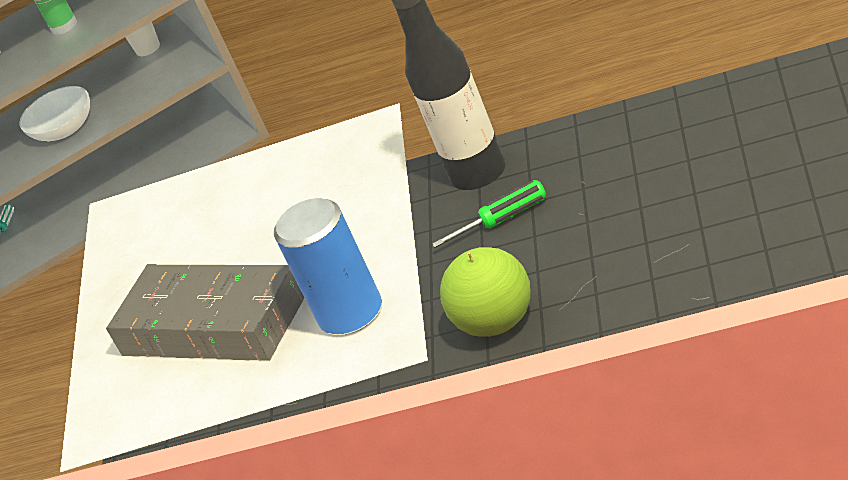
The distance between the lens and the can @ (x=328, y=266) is 5.8ft.
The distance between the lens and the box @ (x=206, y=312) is 6.1ft.
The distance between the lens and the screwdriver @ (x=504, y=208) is 6.1ft.
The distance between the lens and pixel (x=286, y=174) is 6.7ft.
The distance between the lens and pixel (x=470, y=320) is 5.6ft.
